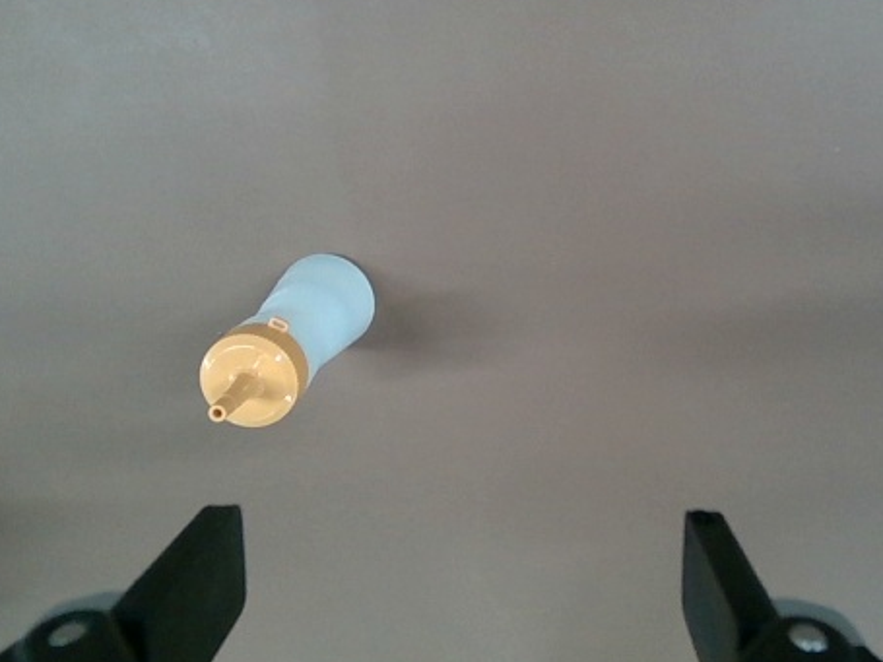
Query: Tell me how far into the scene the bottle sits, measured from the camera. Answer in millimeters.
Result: around 459 mm
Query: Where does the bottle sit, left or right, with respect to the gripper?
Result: left
